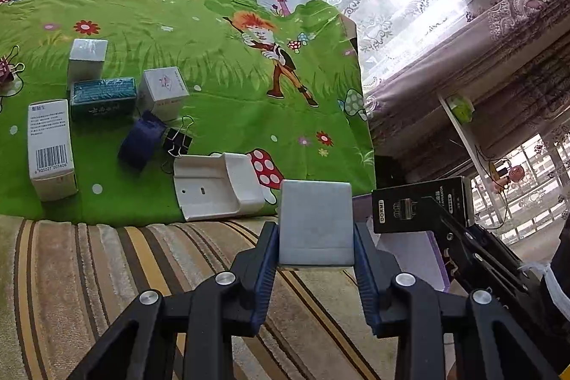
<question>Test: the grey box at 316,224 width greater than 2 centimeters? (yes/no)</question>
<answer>yes</answer>
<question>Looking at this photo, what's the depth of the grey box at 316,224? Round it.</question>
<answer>The camera is 0.11 meters from the grey box at 316,224.</answer>
